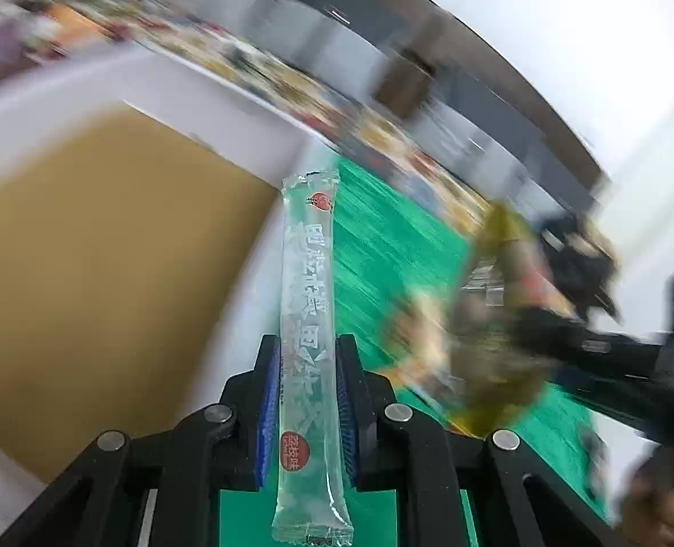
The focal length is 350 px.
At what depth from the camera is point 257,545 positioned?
0.677 feet

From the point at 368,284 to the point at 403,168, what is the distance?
720 mm

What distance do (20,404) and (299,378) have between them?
0.726ft

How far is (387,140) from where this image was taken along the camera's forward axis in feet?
3.88

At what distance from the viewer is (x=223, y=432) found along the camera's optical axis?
0.245ft

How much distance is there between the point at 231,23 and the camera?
1025mm

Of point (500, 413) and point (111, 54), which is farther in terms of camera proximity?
point (111, 54)

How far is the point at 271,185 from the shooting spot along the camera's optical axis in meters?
0.47

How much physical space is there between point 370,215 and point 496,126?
1.08 meters

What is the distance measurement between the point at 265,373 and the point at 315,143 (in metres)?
0.38

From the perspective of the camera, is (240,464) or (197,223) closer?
(240,464)

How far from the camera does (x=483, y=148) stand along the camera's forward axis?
1.34 metres

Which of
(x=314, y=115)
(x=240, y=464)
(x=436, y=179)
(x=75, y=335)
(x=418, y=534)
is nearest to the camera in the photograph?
(x=418, y=534)

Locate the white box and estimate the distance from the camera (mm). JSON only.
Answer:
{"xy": [85, 131], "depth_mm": 325}

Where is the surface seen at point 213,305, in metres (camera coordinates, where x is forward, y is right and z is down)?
(0.318, -0.115, 0.031)

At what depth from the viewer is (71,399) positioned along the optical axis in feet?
0.62

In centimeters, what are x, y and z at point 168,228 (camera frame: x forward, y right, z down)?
(33.6, -17.5, -4.6)

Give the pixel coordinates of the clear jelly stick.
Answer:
(309, 355)

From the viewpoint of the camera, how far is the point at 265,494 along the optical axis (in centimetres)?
23.8

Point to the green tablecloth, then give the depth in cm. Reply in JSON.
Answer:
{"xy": [394, 252], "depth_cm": 57.1}
